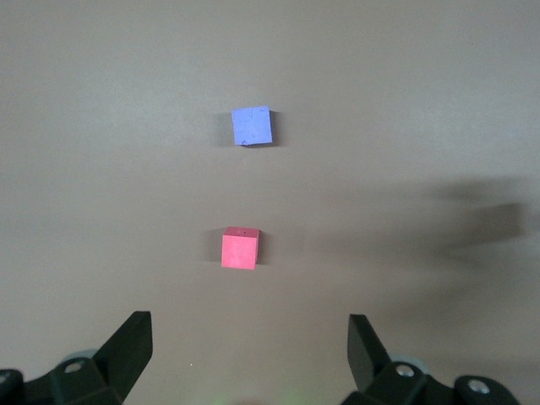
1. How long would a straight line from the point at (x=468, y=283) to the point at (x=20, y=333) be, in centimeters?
91.5
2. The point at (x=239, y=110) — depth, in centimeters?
54.2
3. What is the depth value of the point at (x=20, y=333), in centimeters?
68.8
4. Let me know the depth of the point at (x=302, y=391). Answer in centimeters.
69.2
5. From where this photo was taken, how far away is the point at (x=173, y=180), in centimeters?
62.7
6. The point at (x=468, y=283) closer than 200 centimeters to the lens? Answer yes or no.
yes
